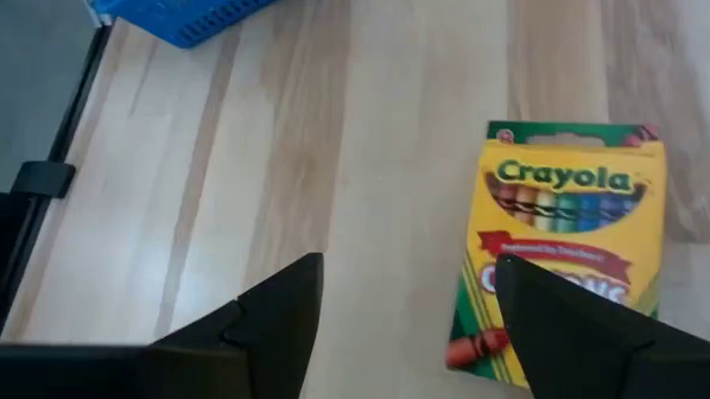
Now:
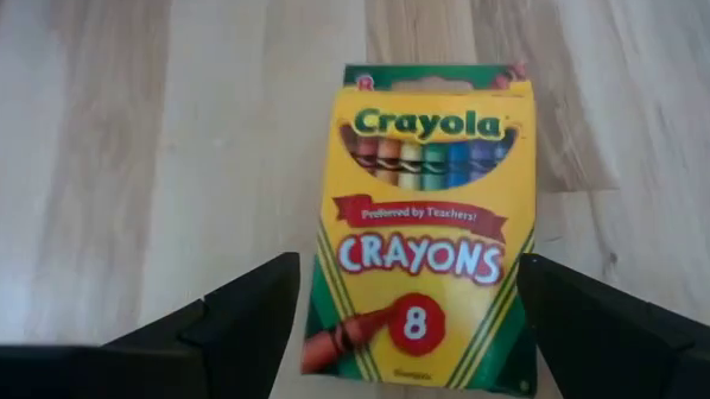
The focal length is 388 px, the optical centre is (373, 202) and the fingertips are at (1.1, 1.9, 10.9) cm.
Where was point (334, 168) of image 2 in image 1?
[478, 207]
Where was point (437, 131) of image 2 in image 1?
[570, 182]
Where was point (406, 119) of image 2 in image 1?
[543, 171]
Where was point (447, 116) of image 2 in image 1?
[580, 170]
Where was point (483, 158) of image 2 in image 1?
[612, 209]
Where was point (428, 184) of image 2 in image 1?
[560, 227]
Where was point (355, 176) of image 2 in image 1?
[496, 215]
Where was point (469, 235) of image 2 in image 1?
[596, 274]
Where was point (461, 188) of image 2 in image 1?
[590, 233]
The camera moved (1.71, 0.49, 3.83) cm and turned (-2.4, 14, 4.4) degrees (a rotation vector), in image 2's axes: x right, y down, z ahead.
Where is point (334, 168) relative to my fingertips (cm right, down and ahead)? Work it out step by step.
In image 1: (478, 207)
Lens distortion: small
Corrected for the turn = (478, 207) rotated by (2.4, -14, -4.4) degrees = (380, 187)
Parallax in x = 380 − 334 = 46 px
Pixels from centre = 380 − 373 = 7 px
Depth = (focal length × move right − pixels from centre × move ahead) / parallax = (388 × 1.71 − 7 × 3.83) / 46 = (663.48 − 26.81) / 46 = 636.67 / 46 = 13.8 cm
Right of the camera = (x − centre x) × depth / focal length = (334 − 373) × 13.8 / 388 = -1.4 cm
Down from the camera = (y − centre y) × depth / focal length = (168 − 202) × 13.8 / 388 = -1.2 cm
From the fingertips = (right, down, depth) − fingertips = (-1.4, -1.2, 13.8) − (1.1, 1.9, 10.9) = (-2.5, -3.1, 2.9) cm
Would the fingertips close on that exact spot? no
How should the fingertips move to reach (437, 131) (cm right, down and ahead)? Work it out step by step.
In image 1: (570, 182)
Lens distortion: small
Corrected for the turn = (570, 182) rotated by (2.4, -14, -4.4) degrees = (460, 158)
Parallax in y = 158 − 131 = 27 px
Pixels from centre = 158 − 202 = -44 px
Depth = (focal length × move down − pixels from centre × move ahead) / parallax = (388 × 0.49 − (-44) × 3.83) / 27 = (190.12 − (-168.52)) / 27 = 358.64 / 27 = 13.3 cm
Right of the camera = (x − centre x) × depth / focal length = (437 − 373) × 13.3 / 388 = 2.2 cm
Down from the camera = (y − centre y) × depth / focal length = (131 − 202) × 13.3 / 388 = -2.4 cm
From the fingertips = (right, down, depth) − fingertips = (2.2, -2.4, 13.3) − (1.1, 1.9, 10.9) = (1.1, -4.3, 2.4) cm
Would the fingertips close on that exact spot? no
